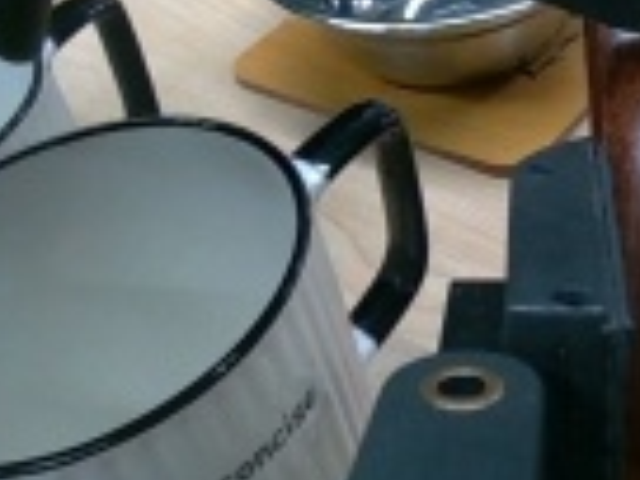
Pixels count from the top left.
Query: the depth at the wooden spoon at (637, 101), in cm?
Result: around 8.8 centimetres
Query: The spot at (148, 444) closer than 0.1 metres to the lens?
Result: no
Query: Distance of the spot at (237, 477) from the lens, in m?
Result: around 0.185 metres
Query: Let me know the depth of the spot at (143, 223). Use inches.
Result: around 9.2 inches
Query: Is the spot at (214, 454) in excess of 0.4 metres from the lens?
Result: no
